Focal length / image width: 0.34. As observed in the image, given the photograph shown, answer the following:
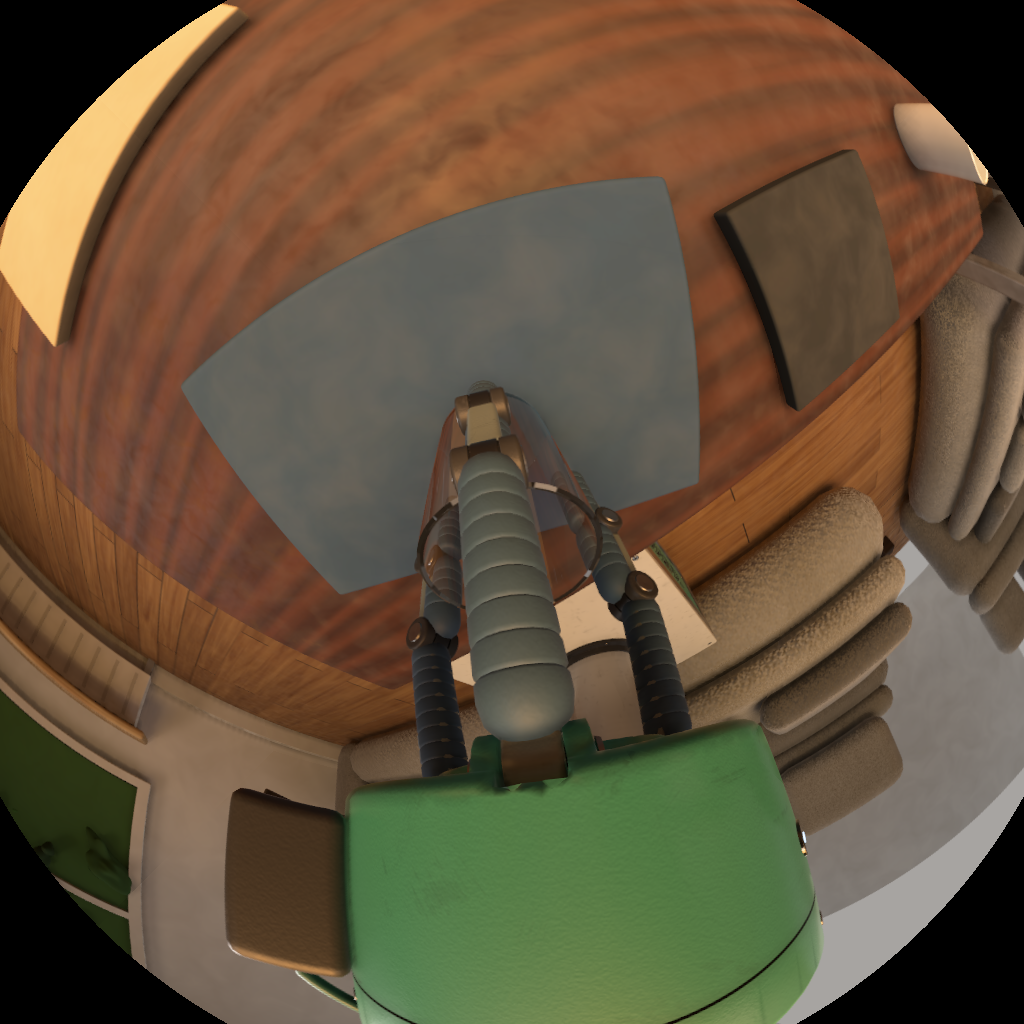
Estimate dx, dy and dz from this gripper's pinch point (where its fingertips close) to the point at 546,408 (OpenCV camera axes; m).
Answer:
(0.025, -0.044, 0.025)

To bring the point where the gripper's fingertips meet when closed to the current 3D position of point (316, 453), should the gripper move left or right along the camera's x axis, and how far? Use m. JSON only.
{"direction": "left", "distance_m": 0.119}

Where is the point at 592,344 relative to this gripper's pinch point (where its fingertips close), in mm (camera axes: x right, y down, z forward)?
(49, -76, 3)

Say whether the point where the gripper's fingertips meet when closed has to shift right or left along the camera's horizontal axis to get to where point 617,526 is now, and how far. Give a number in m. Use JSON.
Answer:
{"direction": "right", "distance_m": 0.053}

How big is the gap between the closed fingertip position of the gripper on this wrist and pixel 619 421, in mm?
90

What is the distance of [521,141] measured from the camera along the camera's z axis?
0.117m

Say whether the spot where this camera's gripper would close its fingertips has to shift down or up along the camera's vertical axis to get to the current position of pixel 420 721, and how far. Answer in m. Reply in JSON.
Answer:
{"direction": "down", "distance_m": 0.088}

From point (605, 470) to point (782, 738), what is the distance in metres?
2.010

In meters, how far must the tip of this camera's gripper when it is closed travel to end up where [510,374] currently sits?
0.060

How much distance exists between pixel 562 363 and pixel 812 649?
3.696 feet

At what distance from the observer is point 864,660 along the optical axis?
593 millimetres

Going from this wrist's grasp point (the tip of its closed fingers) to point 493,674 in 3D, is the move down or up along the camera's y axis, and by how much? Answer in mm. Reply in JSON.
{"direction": "down", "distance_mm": 41}

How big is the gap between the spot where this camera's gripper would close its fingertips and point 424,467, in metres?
0.065

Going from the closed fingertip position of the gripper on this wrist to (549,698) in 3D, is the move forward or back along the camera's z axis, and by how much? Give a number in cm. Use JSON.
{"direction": "back", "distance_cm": 13.0}

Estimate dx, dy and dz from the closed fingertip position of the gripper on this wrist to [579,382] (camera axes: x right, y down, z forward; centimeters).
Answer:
(4.3, -5.8, 1.7)

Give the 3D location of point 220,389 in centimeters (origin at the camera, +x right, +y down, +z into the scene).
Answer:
(-18.2, -7.6, 15.8)

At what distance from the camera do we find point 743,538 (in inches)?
40.40

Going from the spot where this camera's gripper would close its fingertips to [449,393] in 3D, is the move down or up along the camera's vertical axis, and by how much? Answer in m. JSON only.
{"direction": "up", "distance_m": 0.049}

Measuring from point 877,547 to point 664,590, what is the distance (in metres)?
0.924

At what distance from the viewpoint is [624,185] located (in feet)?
0.393
